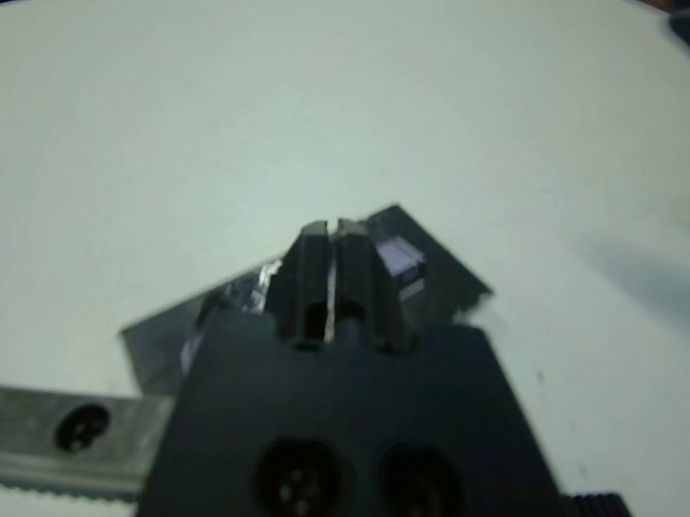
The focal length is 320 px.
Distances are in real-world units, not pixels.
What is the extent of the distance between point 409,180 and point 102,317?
140mm

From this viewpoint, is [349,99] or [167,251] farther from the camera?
[349,99]

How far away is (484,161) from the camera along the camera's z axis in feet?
0.544

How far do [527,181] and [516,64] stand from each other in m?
0.126

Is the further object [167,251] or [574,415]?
[167,251]

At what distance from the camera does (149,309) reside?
11.3cm

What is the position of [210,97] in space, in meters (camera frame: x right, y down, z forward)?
(-0.068, -0.096, 0.187)

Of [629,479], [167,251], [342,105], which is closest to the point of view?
[629,479]

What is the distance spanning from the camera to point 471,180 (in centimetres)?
15.7

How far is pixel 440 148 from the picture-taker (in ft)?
0.557

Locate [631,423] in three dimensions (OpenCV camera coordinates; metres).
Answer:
(0.098, 0.053, 0.098)

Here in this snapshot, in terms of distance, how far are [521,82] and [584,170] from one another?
0.085 metres

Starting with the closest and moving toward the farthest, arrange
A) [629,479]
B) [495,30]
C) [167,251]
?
[629,479] → [167,251] → [495,30]

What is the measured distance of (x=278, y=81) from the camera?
0.199 metres

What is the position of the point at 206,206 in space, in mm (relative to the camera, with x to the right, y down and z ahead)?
(-53, -24, 142)

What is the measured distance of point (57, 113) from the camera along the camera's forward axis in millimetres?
175

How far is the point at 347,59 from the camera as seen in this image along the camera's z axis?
0.217 m

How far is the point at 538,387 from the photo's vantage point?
0.104 m

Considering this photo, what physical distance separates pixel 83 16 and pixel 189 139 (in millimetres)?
193

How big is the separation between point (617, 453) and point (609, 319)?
4.8 centimetres

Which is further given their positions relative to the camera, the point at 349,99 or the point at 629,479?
the point at 349,99

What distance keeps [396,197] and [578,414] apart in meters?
0.104

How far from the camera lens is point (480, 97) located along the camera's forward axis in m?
0.198
